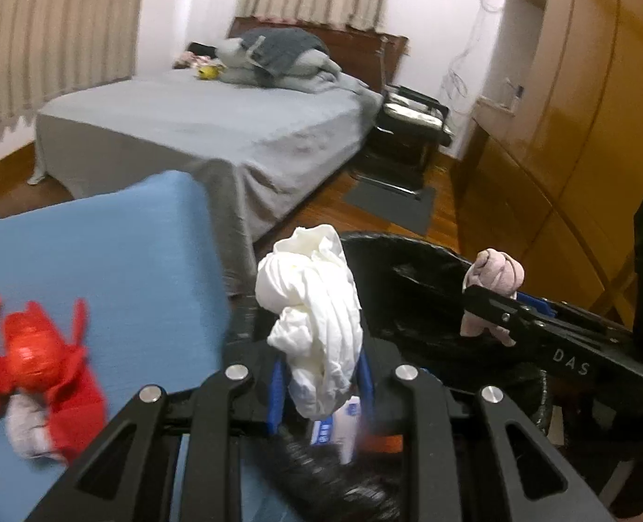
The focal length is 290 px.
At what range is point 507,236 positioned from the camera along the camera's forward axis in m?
0.851

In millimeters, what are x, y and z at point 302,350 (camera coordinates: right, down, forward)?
(-6, 29, 90)

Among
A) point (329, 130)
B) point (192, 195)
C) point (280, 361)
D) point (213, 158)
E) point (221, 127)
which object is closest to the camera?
point (280, 361)

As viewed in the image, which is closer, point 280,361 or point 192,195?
point 280,361

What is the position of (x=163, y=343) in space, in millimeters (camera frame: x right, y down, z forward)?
(-130, 69, 204)

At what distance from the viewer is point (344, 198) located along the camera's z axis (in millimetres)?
1506

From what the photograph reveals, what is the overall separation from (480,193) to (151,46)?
121.12 inches

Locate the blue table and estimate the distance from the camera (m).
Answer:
(109,261), 0.248 m

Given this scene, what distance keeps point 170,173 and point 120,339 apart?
32.4 cm

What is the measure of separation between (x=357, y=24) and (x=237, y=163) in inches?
85.34

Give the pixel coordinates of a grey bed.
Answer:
(203,131)

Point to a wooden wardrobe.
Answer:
[599,131]

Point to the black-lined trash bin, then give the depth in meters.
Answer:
[413,261], 0.360 meters

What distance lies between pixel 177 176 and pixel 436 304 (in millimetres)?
445

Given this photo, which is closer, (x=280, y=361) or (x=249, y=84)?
(x=280, y=361)

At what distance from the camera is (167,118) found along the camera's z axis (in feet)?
2.498

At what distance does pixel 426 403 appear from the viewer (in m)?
0.064

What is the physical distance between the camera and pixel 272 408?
0.069m

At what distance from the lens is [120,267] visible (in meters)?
0.247

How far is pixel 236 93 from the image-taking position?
1.185m

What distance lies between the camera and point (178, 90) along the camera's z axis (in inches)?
45.60

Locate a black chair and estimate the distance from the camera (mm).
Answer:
(408, 131), 1449 mm
